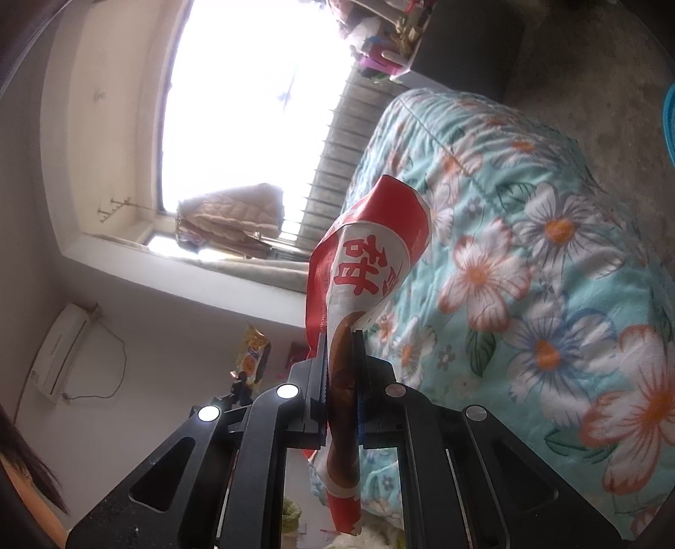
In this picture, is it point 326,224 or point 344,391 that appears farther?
point 326,224

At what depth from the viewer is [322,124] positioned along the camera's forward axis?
6.548 ft

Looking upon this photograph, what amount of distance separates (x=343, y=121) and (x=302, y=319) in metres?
1.675

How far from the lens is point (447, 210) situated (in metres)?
0.192

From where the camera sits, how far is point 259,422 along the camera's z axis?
62mm

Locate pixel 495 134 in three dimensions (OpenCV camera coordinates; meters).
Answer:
(0.122, -0.117, 0.161)

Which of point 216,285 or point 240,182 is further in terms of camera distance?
point 240,182

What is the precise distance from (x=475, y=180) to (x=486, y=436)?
0.167 m

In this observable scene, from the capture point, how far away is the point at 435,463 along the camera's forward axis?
0.047 metres

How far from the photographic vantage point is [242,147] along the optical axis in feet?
7.044

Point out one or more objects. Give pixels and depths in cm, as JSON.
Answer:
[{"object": "floral bedspread", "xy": [549, 237], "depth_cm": 10.6}, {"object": "red-and-white wrapper", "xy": [371, 249], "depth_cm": 10.9}]

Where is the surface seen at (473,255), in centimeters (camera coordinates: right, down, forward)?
(8.5, -1.6, 15.8)

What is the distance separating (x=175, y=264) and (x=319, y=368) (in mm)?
1848

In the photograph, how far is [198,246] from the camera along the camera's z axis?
2124 mm

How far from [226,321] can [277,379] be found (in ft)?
1.624

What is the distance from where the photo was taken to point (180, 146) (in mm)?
2104

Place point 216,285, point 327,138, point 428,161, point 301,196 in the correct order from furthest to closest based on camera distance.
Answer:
point 301,196 → point 327,138 → point 216,285 → point 428,161

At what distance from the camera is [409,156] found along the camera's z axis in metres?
0.280
